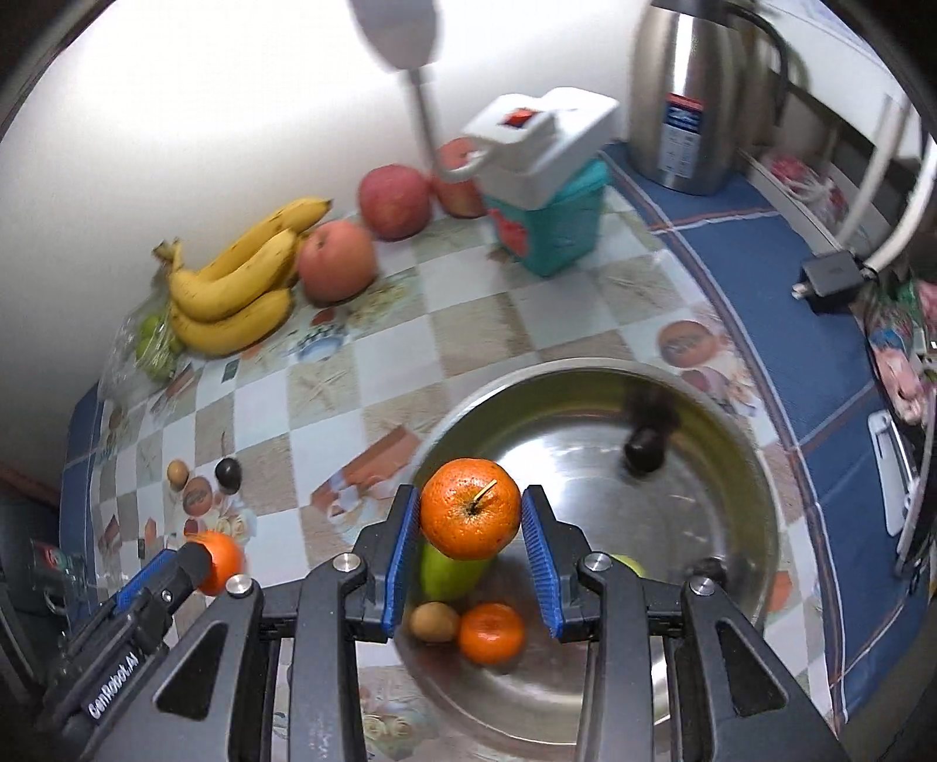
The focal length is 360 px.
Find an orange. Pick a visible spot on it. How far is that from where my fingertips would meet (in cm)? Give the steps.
Where the fingertips would meet: pixel (469, 501), depth ≈ 12.9 cm
Orange: pixel (469, 503), depth ≈ 11.1 cm
Forward = object depth - fingertip depth = 11.1 - 12.9 = -1.8 cm
Right of the fingertips ≈ 0.0 cm
Down from the fingertips ≈ -0.5 cm
Straight-line distance = √(forward² + right² + down²) = √((-1.8)² + 0.0² + (-0.5)²) = 1.9 cm
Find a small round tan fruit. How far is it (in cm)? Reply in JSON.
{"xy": [434, 623], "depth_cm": 16.7}
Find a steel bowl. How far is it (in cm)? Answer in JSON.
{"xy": [557, 424], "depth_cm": 22.4}
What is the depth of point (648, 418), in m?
0.208
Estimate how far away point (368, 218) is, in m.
0.299
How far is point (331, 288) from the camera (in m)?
0.281
